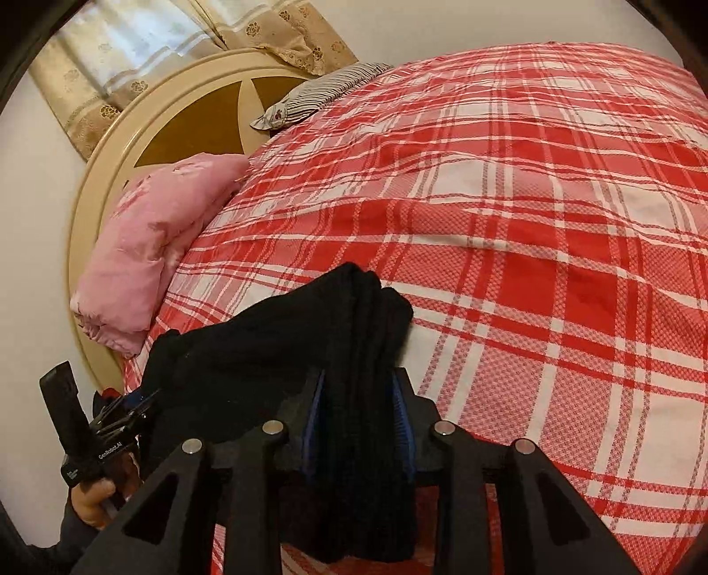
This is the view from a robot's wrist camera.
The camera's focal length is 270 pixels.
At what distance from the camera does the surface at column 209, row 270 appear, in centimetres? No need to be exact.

37 cm

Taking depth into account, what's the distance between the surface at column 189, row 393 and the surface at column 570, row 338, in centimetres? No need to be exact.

25 cm

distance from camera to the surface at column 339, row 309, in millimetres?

150 mm

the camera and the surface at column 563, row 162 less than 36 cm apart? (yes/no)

Yes

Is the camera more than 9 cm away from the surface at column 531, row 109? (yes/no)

Yes

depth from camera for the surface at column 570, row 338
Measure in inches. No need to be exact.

4 in

